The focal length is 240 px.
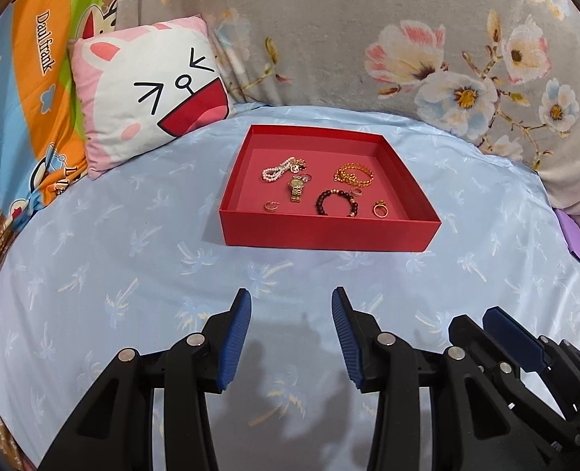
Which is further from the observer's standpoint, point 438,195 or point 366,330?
point 438,195

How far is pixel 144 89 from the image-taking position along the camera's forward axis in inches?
13.28

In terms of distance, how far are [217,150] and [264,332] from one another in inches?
13.46

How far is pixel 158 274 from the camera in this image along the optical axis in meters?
0.226

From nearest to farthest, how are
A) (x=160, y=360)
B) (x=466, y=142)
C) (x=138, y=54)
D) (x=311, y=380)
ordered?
(x=160, y=360) → (x=311, y=380) → (x=138, y=54) → (x=466, y=142)

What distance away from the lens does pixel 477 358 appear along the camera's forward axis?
0.075m

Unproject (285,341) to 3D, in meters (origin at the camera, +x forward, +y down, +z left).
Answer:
(0.191, 0.090, 0.004)

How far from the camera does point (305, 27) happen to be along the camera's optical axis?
1.251ft

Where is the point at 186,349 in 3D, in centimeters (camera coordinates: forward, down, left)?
(7.1, 3.9, 3.5)

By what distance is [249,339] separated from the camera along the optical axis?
19.0cm

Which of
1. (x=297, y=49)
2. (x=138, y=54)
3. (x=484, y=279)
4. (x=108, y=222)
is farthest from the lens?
(x=297, y=49)

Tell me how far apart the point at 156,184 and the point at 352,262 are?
31.0 centimetres

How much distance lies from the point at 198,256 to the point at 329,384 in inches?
7.11

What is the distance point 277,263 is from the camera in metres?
0.249

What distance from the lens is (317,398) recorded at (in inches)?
6.18

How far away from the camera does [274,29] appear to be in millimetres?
398

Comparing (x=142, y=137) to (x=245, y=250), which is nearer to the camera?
(x=245, y=250)

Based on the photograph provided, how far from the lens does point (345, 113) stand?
509 millimetres

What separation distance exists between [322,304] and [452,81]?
56.2 cm

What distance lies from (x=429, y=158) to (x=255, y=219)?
0.406 m

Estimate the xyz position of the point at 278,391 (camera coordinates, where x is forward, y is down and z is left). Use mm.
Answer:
(161, 121, 9)

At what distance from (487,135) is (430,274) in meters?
0.522

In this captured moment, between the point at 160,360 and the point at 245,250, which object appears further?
the point at 245,250
